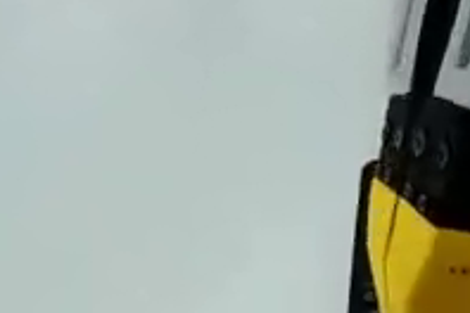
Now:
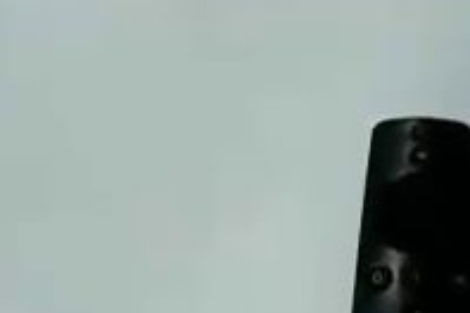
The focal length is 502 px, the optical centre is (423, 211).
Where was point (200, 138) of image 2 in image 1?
[131, 165]
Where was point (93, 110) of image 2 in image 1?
[54, 138]
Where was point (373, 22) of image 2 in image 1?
[297, 73]
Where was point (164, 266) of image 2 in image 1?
[81, 263]
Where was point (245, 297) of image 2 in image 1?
[136, 290]
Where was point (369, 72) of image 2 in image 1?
[281, 114]
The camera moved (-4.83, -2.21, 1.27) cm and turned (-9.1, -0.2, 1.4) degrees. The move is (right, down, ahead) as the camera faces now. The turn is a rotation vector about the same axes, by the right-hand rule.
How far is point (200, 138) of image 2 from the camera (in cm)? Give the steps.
Same point in image 1: (131, 165)
Lens distortion: too large to triangulate
Depth: about 19.7 cm
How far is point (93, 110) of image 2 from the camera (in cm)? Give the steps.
Same point in image 1: (54, 138)
Lens distortion: too large to triangulate
Depth: about 21.3 cm
